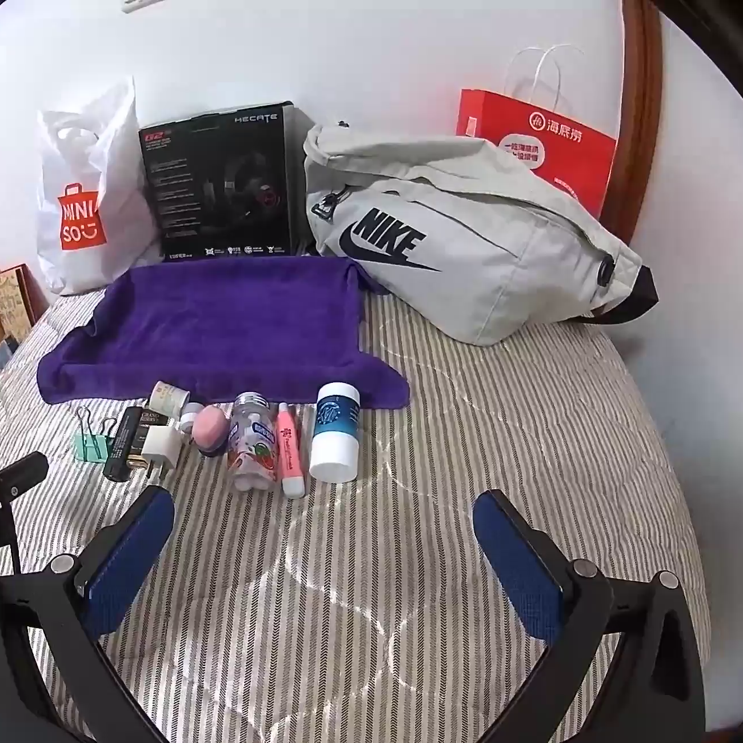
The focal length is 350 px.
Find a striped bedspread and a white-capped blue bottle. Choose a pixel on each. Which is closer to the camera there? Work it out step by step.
Striped bedspread: at (344, 612), depth ≈ 19.7 cm
White-capped blue bottle: at (334, 444), depth ≈ 25.3 cm
Compare the depths: 19.7 < 25.3
Closer: striped bedspread
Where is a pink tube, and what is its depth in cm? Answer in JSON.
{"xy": [290, 465], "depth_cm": 26.4}
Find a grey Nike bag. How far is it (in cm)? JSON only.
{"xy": [446, 220], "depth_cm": 31.2}
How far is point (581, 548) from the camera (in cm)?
20.8
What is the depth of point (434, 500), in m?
0.252
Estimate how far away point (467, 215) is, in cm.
29.7
